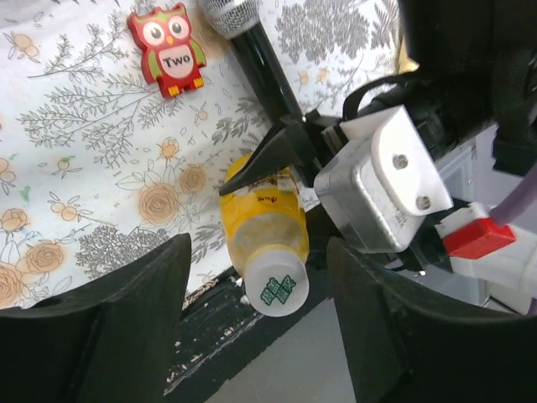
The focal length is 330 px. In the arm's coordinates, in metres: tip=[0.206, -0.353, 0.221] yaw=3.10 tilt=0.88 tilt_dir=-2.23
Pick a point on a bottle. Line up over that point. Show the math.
Bottle: pixel (263, 216)
Spot straight below the gripper: (140, 188)
Offset right in the picture ≈ 0.029 m
Offset up in the picture ≈ 0.002 m
Picture right, in the arm's axes = (cos(yaw), sin(yaw)) = (cos(3.10), sin(3.10)) = (-0.999, 0.042)
Picture up, in the arm's axes = (-sin(yaw), cos(yaw)) = (-0.042, -0.999)
Move = offset right × picture right + offset up × picture up = 0.029 × (-0.999, 0.042) + 0.002 × (-0.042, -0.999) = (-0.029, -0.001) m
Target = tip + move = (0.206, -0.353) + (-0.029, -0.001) = (0.177, -0.354) m
Distance to move = √((-0.029)² + (-0.001)²) = 0.029 m
Lined up before the move (within 0.02 m)? 0.029 ≥ 0.02, so no
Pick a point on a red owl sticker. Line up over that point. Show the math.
Red owl sticker: pixel (172, 56)
Spot straight below the gripper: (140, 188)
Offset right in the picture ≈ 0.028 m
Offset up in the picture ≈ 0.115 m
Picture right, in the arm's axes = (cos(yaw), sin(yaw)) = (cos(3.10), sin(3.10)) = (-0.999, 0.042)
Picture up, in the arm's axes = (-sin(yaw), cos(yaw)) = (-0.042, -0.999)
Move = offset right × picture right + offset up × picture up = 0.028 × (-0.999, 0.042) + 0.115 × (-0.042, -0.999) = (-0.033, -0.114) m
Target = tip + move = (0.206, -0.353) + (-0.033, -0.114) = (0.173, -0.467) m
Distance to move = √((-0.033)² + (-0.114)²) = 0.119 m
Lined up before the move (within 0.02 m)? 0.119 ≥ 0.02, so no
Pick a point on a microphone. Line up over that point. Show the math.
Microphone: pixel (233, 18)
Spot straight below the gripper: (140, 188)
Offset right in the picture ≈ 0.074 m
Offset up in the picture ≈ 0.147 m
Picture right, in the arm's axes = (cos(yaw), sin(yaw)) = (cos(3.10), sin(3.10)) = (-0.999, 0.042)
Picture up, in the arm's axes = (-sin(yaw), cos(yaw)) = (-0.042, -0.999)
Move = offset right × picture right + offset up × picture up = 0.074 × (-0.999, 0.042) + 0.147 × (-0.042, -0.999) = (-0.080, -0.144) m
Target = tip + move = (0.206, -0.353) + (-0.080, -0.144) = (0.126, -0.497) m
Distance to move = √((-0.080)² + (-0.144)²) = 0.165 m
Lined up before the move (within 0.02 m)? 0.165 ≥ 0.02, so no
